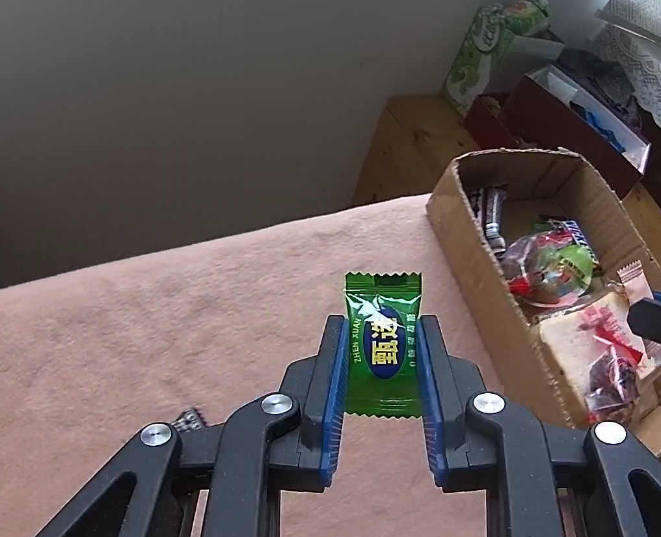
Now determine: the pink cloth at (97,345) or the green candy at (382,339), which is farther from the camera?
Options: the pink cloth | the green candy
the pink cloth
The cardboard box at (468,248) and the spot at pixel (417,183): which is further from the camera?
Options: the spot at pixel (417,183) | the cardboard box at (468,248)
the spot at pixel (417,183)
How far does the camera sit from the spot at pixel (478,148)?
Options: 16 inches | 31 inches | 59 inches | 8 inches
31 inches
Along the viewing direction, how far away is the spot at pixel (239,136)?
Options: 29 inches | 14 inches
29 inches
What distance is the spot at pixel (483,143) from the camera at?
Options: 291 inches | 137 inches | 64 inches | 30 inches
30 inches
Looking at this photo, is the spot at pixel (167,269) farther from the camera than the spot at pixel (354,461)?
Options: No | Yes
Yes
